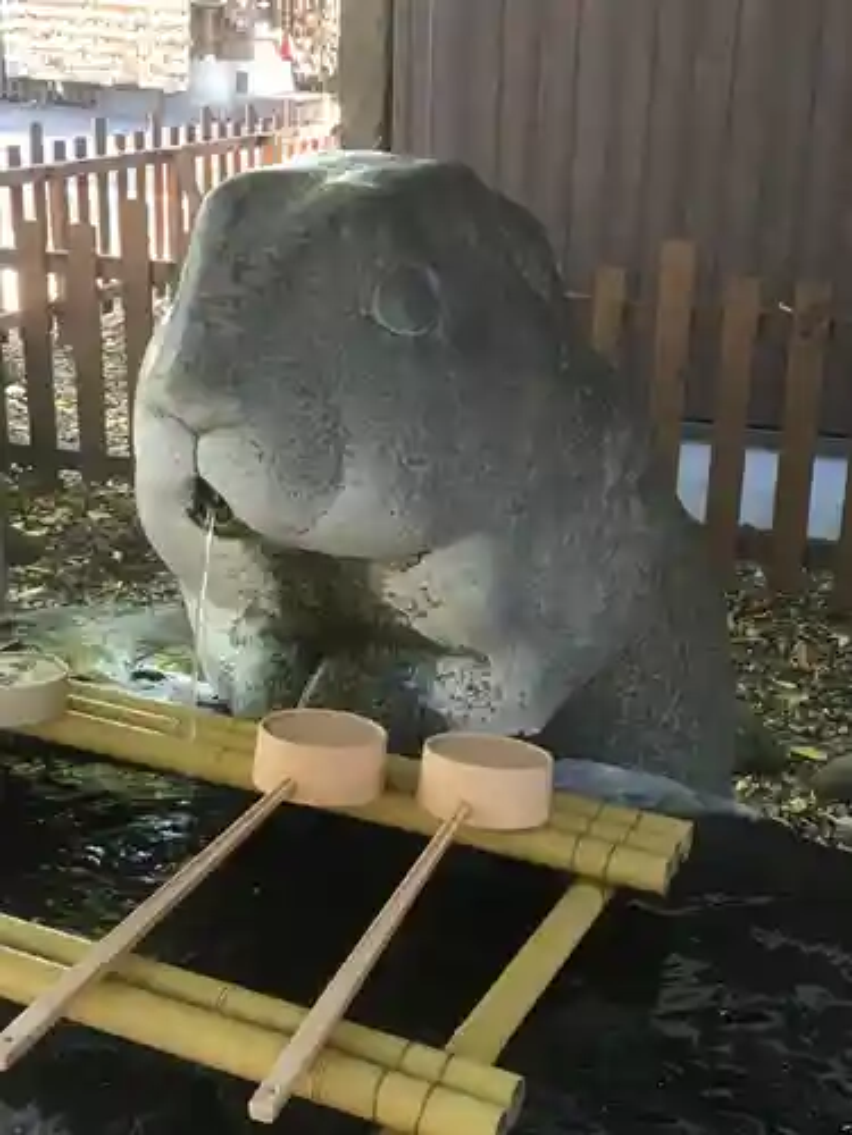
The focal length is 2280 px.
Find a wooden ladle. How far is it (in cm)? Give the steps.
Pixel: (453, 802)
Edges: (253, 1115), (516, 743)
Size in the image = sqrt((516 - 253)**2 + (1115 - 743)**2) = 456 px
Real size ~ 34.7 cm
Distance from the camera = focal length * real size / size in the image = 2280 * 34.7 / 456 = 173.5 cm
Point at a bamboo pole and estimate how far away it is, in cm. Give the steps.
Pixel: (380, 811)
Edges: (26, 729), (671, 879)
Size in the image = sqrt((671 - 26)**2 + (879 - 729)**2) = 662 px
Real size ~ 51.6 cm
Distance from the camera = focal length * real size / size in the image = 2280 * 51.6 / 662 = 177.7 cm
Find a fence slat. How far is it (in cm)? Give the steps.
Pixel: (798, 434)
Edges: (784, 589), (814, 284)
Size in the image = sqrt((814 - 784)**2 + (589 - 284)**2) = 306 px
Real size ~ 52.3 cm
Distance from the camera = focal length * real size / size in the image = 2280 * 52.3 / 306 = 389.7 cm
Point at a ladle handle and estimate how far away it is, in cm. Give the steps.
Pixel: (348, 979)
Edges: (255, 1120), (464, 804)
Size in the image = sqrt((464 - 255)**2 + (1120 - 804)**2) = 379 px
Real size ~ 24.6 cm
Distance from the camera = focal length * real size / size in the image = 2280 * 24.6 / 379 = 148.0 cm
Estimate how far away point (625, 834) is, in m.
1.738
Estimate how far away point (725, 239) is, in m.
4.688
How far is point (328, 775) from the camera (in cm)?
175.4
